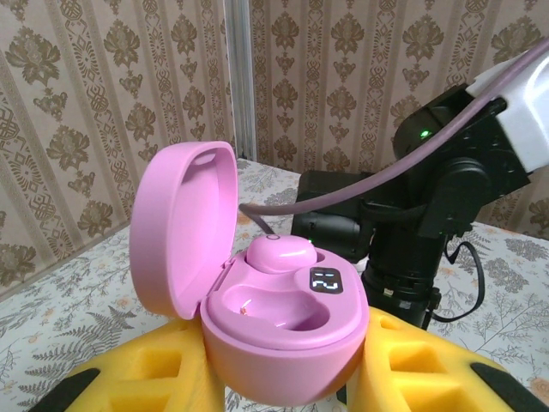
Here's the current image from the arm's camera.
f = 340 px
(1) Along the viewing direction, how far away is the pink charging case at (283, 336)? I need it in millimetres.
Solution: 65 millimetres
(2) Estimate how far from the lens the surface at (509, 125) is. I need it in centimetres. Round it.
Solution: 19 centimetres
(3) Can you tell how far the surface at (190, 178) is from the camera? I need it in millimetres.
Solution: 90 millimetres
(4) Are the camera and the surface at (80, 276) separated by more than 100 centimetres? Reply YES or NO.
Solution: NO
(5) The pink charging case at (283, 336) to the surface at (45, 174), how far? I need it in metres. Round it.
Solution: 0.58 metres
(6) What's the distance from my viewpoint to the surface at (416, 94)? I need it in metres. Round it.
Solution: 0.63 metres
